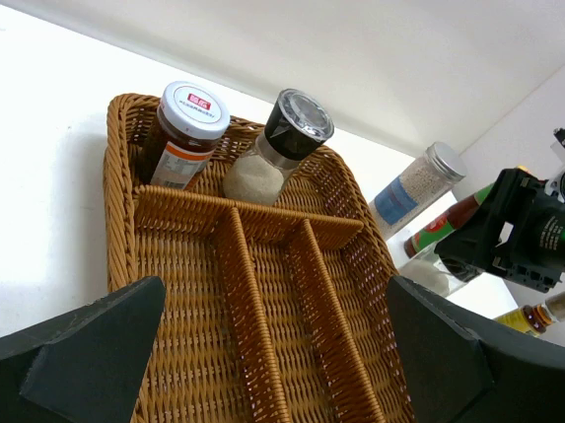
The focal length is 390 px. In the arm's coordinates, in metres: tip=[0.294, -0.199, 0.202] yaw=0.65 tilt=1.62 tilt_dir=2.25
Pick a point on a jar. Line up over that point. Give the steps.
Jar: pixel (190, 122)
Going straight down, the gripper lands at: (138, 420)
Error right in the image ≈ -0.040 m, ignoring height (the point only appears right of the landing spot because of the viewpoint)
Error up in the image ≈ 0.202 m
Image right, in the arm's axes = (cos(yaw), sin(yaw)) = (cos(0.65), sin(0.65)) = (0.796, 0.605)
Image up, in the arm's axes = (-sin(yaw), cos(yaw)) = (-0.605, 0.796)
Move = error right · image right + error up · image up = -0.040 · (0.796, 0.605) + 0.202 · (-0.605, 0.796) = (-0.154, 0.137) m
New position = tip + move = (0.294, -0.199) + (-0.154, 0.137) = (0.140, -0.062) m
Distance to move = √((-0.154)² + 0.137²) = 0.206 m
Lined up before the move (within 0.02 m)? 0.206 ≥ 0.02, so no
